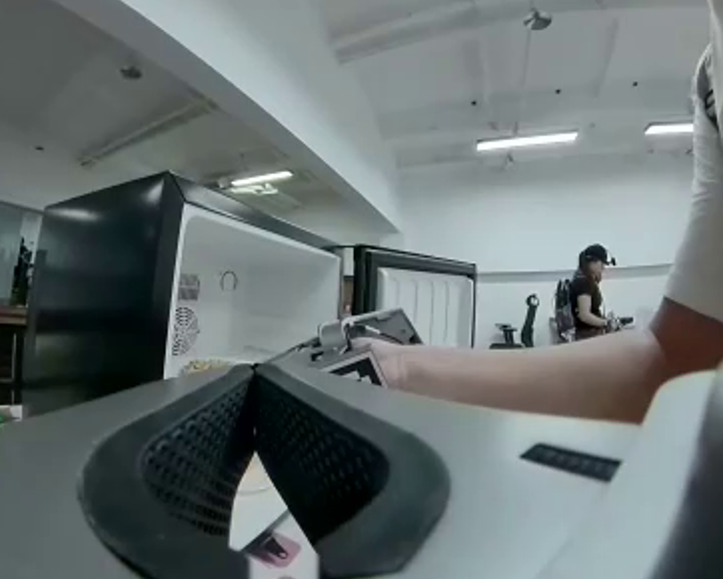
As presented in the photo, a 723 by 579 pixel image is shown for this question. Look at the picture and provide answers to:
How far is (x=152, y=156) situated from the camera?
3616 mm

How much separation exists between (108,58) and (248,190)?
10.630 feet

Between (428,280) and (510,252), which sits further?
(510,252)

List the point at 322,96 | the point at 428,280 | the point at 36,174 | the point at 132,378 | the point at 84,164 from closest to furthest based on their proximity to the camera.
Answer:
1. the point at 132,378
2. the point at 428,280
3. the point at 322,96
4. the point at 36,174
5. the point at 84,164

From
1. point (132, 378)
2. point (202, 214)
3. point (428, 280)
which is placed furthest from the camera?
point (428, 280)

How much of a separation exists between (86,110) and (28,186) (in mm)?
1880

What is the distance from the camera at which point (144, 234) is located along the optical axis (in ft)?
0.611

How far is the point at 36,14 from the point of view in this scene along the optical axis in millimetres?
757

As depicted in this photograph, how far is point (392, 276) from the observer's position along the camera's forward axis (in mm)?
607

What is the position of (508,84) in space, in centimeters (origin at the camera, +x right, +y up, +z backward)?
(188.2, 221.3, -310.9)

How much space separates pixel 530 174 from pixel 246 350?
5157 mm

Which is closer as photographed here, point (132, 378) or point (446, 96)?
point (132, 378)

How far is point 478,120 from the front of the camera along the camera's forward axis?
12.469ft

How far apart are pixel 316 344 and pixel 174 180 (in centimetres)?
22.3

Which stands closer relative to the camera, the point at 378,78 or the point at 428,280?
the point at 428,280

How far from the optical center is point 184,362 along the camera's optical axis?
0.449 meters

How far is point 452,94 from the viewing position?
330.6cm

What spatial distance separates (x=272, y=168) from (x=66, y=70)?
3.122 metres

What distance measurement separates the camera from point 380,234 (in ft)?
16.462

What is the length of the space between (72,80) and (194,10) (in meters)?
2.290

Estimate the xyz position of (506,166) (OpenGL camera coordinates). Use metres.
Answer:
(2.309, 1.741, -4.508)

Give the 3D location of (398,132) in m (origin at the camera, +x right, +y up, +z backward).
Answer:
(0.609, 2.088, -3.916)

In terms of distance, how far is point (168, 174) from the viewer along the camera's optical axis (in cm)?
18.5
